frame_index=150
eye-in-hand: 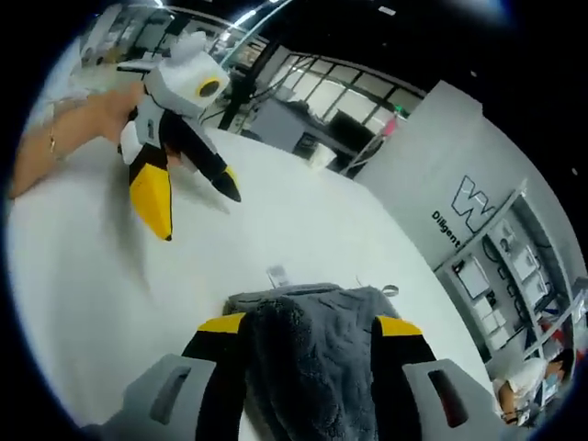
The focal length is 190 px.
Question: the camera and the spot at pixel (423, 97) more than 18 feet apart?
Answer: nope

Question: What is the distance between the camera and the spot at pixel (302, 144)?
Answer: Its depth is about 6.7 feet.

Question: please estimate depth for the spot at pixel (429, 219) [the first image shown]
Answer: I'd estimate 6.9 feet.

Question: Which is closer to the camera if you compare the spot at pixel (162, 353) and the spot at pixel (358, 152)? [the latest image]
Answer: the spot at pixel (162, 353)

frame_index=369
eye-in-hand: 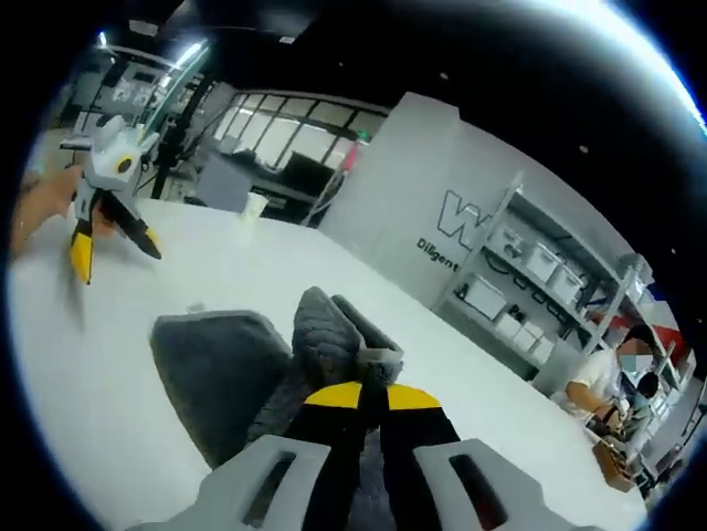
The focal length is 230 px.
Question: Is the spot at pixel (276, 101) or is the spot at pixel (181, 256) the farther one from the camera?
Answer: The spot at pixel (276, 101) sits farther back.

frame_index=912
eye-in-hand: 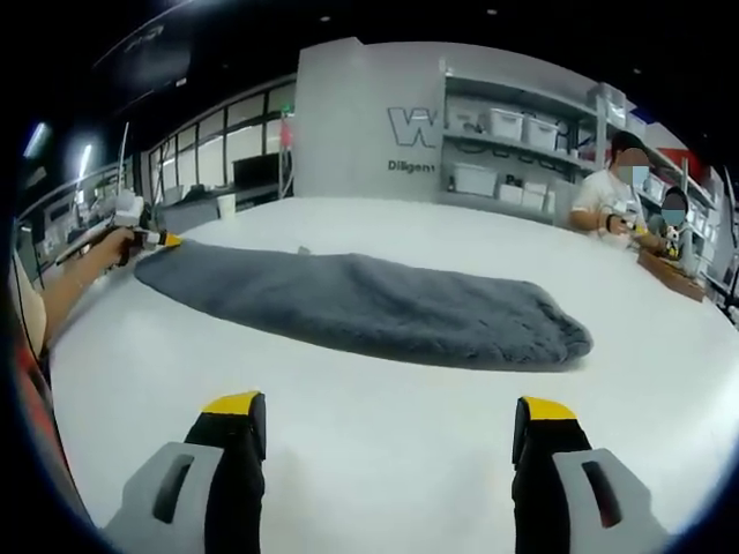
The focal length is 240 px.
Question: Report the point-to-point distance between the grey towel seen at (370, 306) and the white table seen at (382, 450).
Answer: The distance is about 0.5 feet.

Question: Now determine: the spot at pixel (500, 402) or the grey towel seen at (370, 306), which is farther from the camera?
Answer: The grey towel seen at (370, 306), it's more distant.

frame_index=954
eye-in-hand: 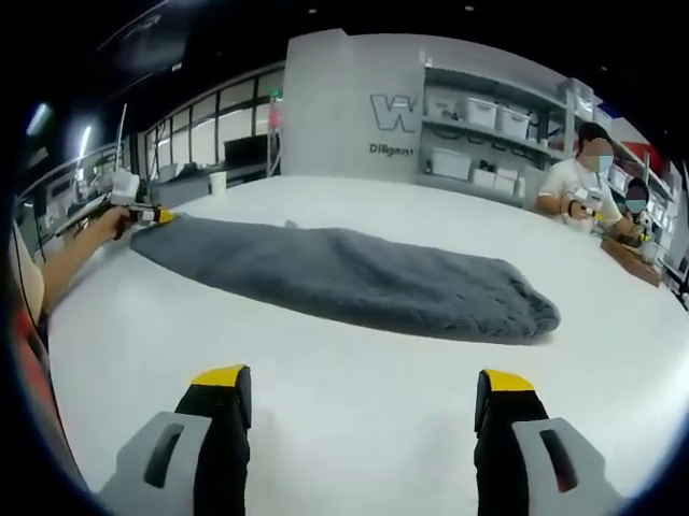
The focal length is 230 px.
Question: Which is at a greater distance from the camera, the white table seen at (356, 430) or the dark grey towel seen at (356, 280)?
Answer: The dark grey towel is more distant.

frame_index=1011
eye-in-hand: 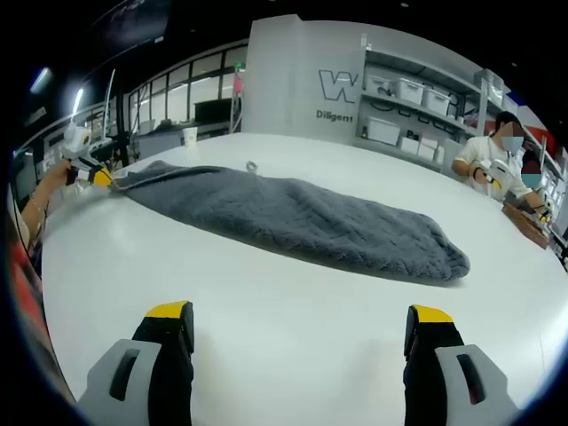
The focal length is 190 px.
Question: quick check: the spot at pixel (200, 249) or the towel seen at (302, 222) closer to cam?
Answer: the spot at pixel (200, 249)

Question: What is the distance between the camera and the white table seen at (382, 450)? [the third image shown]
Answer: The white table seen at (382, 450) sits about 0.4 feet away.

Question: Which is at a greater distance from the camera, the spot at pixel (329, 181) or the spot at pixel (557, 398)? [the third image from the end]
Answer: The spot at pixel (329, 181) is more distant.

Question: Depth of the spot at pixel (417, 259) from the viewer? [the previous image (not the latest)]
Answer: Approximately 1.0 feet.

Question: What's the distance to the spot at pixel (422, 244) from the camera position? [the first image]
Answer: Roughly 7.1 feet.

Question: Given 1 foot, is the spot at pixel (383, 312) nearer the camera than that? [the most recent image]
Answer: yep

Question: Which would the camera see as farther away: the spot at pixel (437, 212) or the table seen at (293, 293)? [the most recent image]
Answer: The spot at pixel (437, 212) is farther.

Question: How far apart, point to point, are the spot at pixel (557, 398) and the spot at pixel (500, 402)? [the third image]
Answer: Just about 0.2 feet.

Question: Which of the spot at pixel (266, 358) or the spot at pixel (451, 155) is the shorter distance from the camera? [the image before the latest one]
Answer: The spot at pixel (266, 358) is nearer.

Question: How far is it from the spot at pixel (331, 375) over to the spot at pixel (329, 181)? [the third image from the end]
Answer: Around 9.3 feet.

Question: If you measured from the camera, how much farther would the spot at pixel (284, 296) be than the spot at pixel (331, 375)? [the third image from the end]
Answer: Estimated 0.3 feet.

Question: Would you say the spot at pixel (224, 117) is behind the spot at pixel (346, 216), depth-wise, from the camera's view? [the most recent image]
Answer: yep

